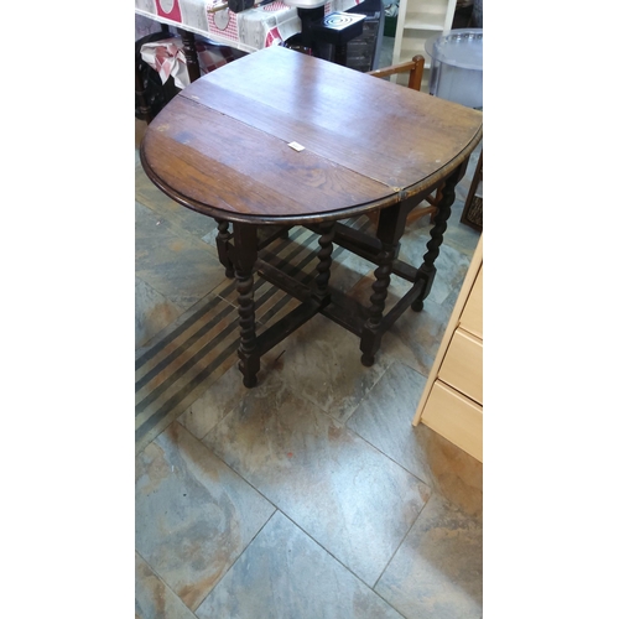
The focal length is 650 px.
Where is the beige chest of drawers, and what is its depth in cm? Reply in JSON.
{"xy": [459, 369], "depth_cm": 161.2}
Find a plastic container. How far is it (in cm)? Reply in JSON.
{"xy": [457, 66], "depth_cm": 262.1}
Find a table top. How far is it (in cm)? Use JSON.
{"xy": [310, 114], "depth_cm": 165.0}
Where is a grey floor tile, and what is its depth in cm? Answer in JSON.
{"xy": [321, 476], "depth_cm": 176.7}
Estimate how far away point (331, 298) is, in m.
2.090
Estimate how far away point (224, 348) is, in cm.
206.9
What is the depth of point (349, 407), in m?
1.916
